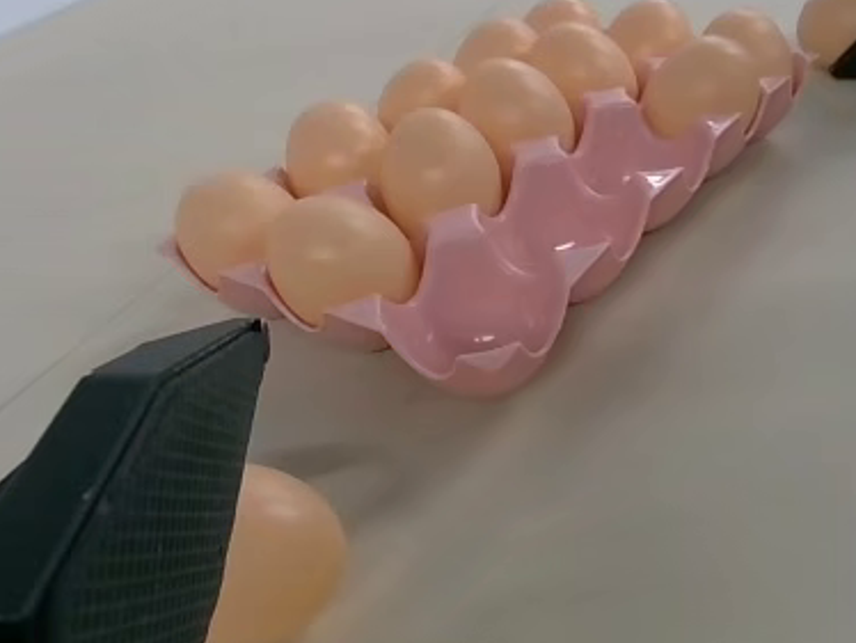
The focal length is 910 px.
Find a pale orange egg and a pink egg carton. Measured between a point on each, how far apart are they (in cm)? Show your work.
Pale orange egg: pixel (227, 213), depth ≈ 26.7 cm
Pink egg carton: pixel (477, 330), depth ≈ 24.2 cm
Gap across the image ≈ 8.2 cm
Depth gap = 26.7 - 24.2 = 2.5 cm
Total distance = sqrt(gap across the image^2 + depth gap^2) = sqrt(8.2^2 + 2.5^2) = 8.6 cm
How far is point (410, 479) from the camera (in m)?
0.229
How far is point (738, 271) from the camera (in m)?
0.291
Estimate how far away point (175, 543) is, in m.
0.075
